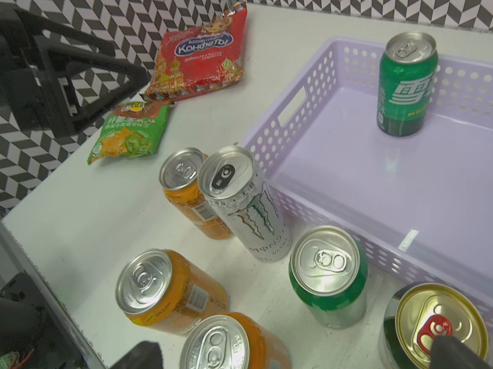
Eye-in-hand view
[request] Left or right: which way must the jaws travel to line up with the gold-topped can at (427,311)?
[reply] Looks like right.
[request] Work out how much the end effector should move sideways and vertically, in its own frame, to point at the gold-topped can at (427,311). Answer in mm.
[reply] In the gripper's own frame, pointing the fingers straight at the gold-topped can at (427,311) calls for a shift of 97 mm to the right and 62 mm down.
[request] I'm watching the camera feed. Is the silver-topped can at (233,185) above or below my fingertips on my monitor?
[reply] The silver-topped can at (233,185) appears above the fingertips in the photo.
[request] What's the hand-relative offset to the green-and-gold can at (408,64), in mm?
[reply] Move 139 mm to the right, 66 mm up and 270 mm forward.
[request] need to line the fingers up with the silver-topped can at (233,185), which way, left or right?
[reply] My answer: left.
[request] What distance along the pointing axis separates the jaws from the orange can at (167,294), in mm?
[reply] About 108 mm along the axis.
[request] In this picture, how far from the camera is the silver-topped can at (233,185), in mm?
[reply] That's 235 mm.
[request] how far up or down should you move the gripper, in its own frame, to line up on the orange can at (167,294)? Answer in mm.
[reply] The gripper's vertical error to the orange can at (167,294), expressed in its own frame, is 90 mm down.
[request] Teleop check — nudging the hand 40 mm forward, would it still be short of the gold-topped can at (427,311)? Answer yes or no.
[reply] yes
